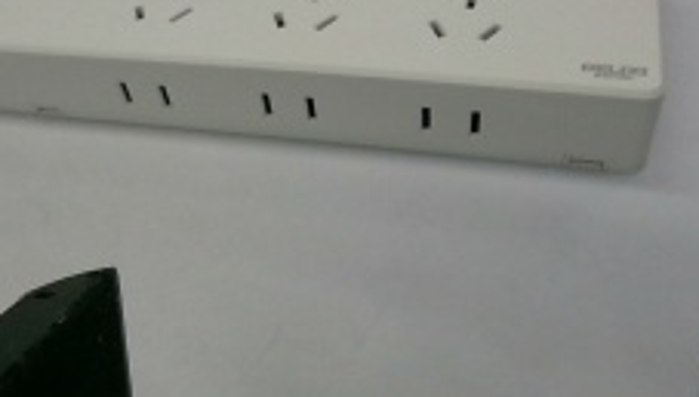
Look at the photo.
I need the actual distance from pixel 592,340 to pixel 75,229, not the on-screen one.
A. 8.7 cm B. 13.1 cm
B. 13.1 cm
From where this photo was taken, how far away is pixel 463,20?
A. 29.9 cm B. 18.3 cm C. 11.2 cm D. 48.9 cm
B. 18.3 cm
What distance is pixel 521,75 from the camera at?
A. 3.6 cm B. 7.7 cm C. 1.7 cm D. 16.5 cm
D. 16.5 cm
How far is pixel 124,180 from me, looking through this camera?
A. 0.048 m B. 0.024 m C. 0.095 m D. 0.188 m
D. 0.188 m
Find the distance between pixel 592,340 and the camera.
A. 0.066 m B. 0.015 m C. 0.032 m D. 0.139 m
D. 0.139 m
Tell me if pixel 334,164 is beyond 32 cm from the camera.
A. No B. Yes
A. No
